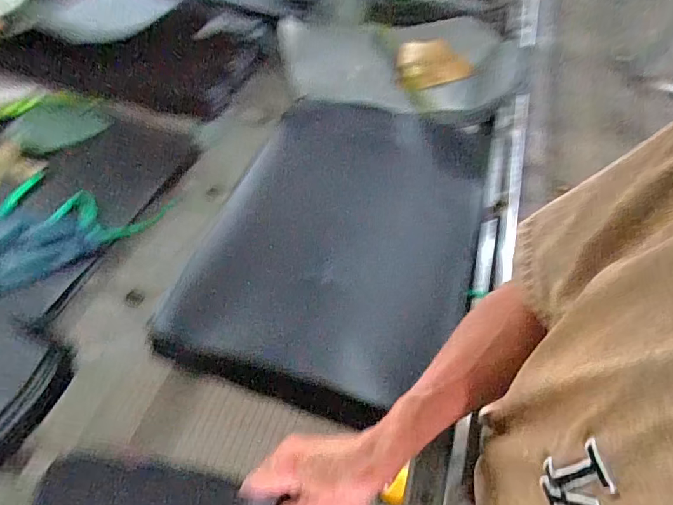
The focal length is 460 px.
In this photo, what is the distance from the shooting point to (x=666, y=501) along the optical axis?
0.667ft

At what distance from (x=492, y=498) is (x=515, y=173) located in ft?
1.792

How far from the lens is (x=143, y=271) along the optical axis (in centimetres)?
65.5

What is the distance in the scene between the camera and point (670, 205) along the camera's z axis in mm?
251

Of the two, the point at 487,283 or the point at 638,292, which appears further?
the point at 487,283

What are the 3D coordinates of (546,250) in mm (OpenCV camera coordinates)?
(171, -1, 374)

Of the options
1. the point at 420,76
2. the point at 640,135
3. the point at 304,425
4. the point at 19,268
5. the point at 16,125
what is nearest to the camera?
the point at 304,425

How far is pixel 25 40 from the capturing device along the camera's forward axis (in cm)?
92.0

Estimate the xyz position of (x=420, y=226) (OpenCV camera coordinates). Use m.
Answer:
(0.124, -0.038, 0.680)

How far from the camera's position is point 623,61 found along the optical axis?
6.217 feet

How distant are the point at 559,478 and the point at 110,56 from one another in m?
1.010

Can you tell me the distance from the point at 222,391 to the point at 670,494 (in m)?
0.446

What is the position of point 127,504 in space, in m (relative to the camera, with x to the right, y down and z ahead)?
(-0.199, 0.241, 0.441)

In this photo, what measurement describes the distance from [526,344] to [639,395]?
6.07 inches

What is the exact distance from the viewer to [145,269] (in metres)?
0.657

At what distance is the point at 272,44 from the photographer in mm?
1011

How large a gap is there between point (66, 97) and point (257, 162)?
0.445m

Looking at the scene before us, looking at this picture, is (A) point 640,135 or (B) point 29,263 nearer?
(B) point 29,263

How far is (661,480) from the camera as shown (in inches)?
8.18

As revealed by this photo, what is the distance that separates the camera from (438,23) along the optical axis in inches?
39.89

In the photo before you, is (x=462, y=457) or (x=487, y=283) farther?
(x=487, y=283)

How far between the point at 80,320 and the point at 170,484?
0.253 metres

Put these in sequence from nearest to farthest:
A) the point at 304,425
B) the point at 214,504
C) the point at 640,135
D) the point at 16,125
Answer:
the point at 214,504 < the point at 304,425 < the point at 16,125 < the point at 640,135
